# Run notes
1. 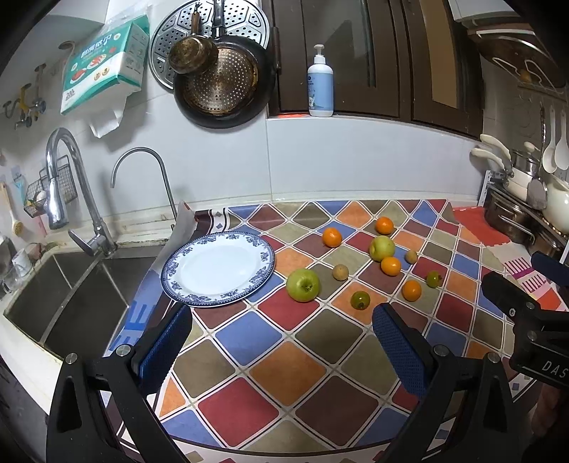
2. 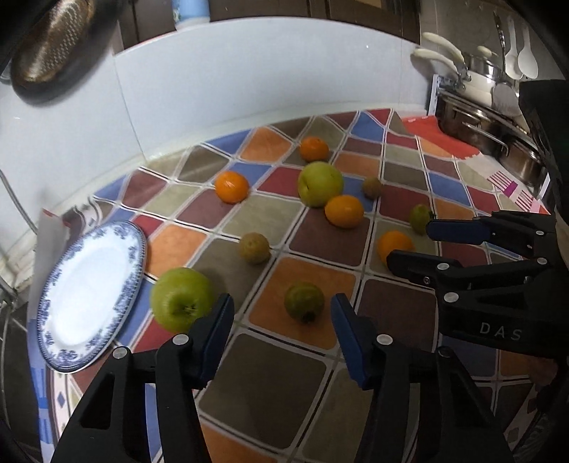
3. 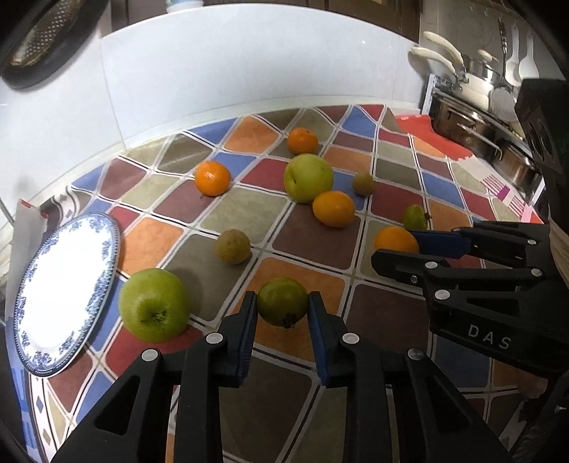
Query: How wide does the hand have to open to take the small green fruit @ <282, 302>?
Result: Roughly 28 millimetres.
